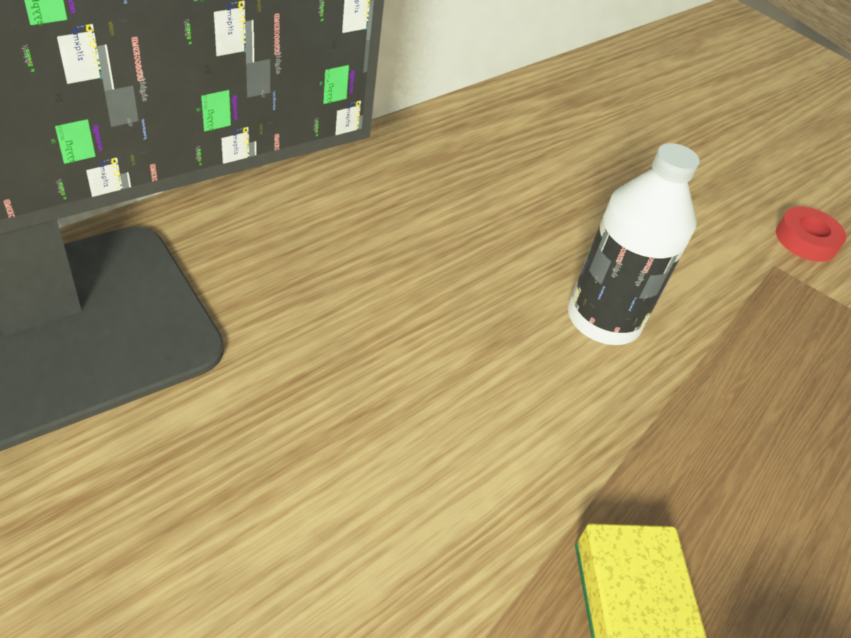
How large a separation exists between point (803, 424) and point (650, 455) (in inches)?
5.61

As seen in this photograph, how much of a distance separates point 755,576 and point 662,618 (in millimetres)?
103

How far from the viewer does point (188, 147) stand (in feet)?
1.74

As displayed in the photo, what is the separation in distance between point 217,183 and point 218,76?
23.0cm

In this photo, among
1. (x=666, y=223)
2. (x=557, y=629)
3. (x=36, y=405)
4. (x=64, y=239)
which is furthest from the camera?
(x=64, y=239)

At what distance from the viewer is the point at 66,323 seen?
0.58m

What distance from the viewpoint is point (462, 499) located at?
53.9cm

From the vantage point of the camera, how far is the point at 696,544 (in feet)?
1.77

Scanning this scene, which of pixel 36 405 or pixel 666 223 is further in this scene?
pixel 666 223

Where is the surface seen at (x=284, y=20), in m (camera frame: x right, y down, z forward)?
(-0.091, -0.194, 0.505)

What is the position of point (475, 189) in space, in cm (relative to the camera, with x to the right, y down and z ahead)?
(5.0, -12.9, 77.5)

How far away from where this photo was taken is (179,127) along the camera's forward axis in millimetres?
516

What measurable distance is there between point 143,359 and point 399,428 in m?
0.19

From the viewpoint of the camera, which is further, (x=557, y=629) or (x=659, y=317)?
(x=659, y=317)

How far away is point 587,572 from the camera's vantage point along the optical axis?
0.50 m

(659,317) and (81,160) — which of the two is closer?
(81,160)

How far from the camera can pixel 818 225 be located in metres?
0.80

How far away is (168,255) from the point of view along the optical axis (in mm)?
641

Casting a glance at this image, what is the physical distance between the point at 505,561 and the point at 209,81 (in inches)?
14.47

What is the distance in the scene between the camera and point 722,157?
878mm

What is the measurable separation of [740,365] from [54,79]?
1.821 feet

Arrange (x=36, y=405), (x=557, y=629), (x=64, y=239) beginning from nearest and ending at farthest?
(x=557, y=629)
(x=36, y=405)
(x=64, y=239)

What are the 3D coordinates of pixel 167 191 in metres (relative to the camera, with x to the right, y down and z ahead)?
(-0.234, -0.116, 0.709)
